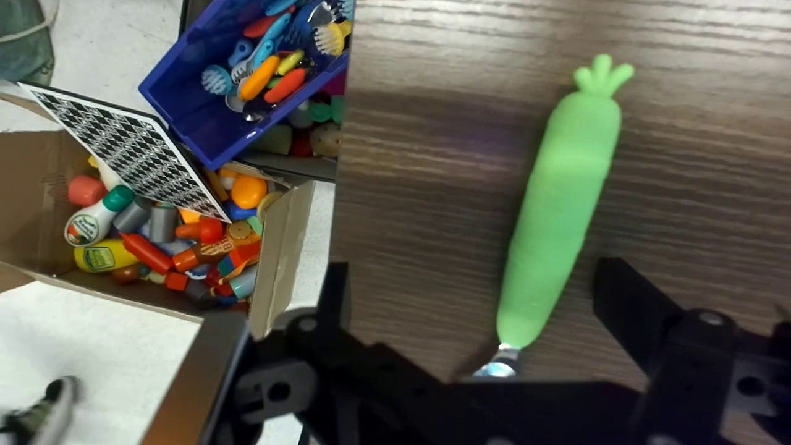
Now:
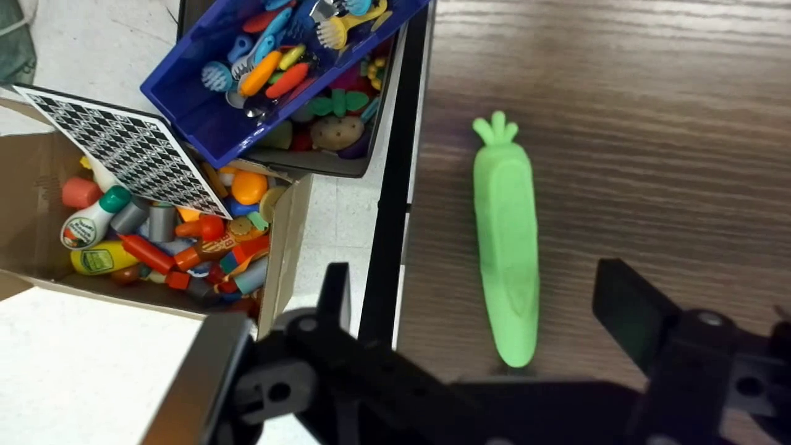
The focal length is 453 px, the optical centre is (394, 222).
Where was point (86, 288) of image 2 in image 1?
[87, 286]
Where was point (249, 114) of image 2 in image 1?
[248, 117]
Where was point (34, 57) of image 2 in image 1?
[52, 59]
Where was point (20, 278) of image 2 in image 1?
[21, 272]
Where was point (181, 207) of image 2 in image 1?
[183, 209]
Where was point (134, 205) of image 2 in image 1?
[136, 205]
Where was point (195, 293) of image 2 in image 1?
[192, 295]
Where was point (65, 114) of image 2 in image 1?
[67, 111]
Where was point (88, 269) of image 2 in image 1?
[89, 266]
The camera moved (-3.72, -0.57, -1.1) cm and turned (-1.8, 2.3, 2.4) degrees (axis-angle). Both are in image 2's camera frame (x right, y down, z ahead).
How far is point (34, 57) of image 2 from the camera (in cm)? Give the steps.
Match in image 1: (52, 59)
Lens distortion: small
Without the rotation = (52, 59) rotated by (1.8, -2.3, -2.4) degrees = (11, 53)
Shift in x = 11 - 34 = -23 px
Pixels from centre = 11 - 394 = -383 px
Depth = (focal length × move right - pixels from centre × move ahead) / shift = (453 × (-3.72) - (-383) × (-1.1)) / (-23) = (-1685.16 - 421.3) / (-23) = -2106.46 / (-23) = 91.6 cm
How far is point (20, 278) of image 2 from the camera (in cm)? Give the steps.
Match in image 1: (21, 272)
Lens distortion: small
Without the rotation = (21, 272) rotated by (1.8, -2.3, -2.4) degrees = (-7, 276)
Shift in x = -7 - 20 = -27 px
Pixels from centre = -7 - 394 = -401 px
Depth = (focal length × move right - pixels from centre × move ahead) / shift = (453 × (-3.72) - (-401) × (-1.1)) / (-27) = (-1685.16 - 441.1) / (-27) = -2126.26 / (-27) = 78.8 cm
